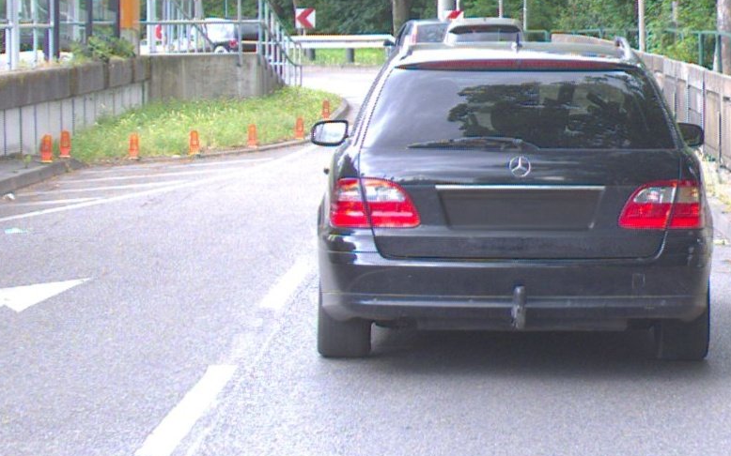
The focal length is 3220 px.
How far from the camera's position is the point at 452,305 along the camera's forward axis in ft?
43.9

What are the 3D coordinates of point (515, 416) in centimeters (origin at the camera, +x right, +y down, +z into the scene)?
(60, 75, 1290)

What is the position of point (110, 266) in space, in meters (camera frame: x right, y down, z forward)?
(-1.61, 0.24, 20.58)

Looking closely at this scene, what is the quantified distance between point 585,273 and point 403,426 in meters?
1.16

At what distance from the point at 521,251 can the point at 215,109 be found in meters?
31.6

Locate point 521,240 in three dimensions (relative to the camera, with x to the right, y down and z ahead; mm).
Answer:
(648, 53, 13356)

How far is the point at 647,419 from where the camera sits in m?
12.9

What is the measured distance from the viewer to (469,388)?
545 inches

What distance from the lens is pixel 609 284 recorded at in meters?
13.3

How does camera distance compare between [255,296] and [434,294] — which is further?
[255,296]

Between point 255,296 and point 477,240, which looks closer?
point 477,240

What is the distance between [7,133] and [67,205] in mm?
3915

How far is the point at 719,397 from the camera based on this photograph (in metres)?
13.8

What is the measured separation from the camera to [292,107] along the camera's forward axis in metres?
46.7

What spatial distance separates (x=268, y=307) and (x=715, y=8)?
48.9m

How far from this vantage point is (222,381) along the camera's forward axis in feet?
46.5

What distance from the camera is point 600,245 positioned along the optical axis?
13318 mm

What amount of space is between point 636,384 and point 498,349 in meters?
0.63

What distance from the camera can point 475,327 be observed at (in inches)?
526

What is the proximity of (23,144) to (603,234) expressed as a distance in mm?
19015
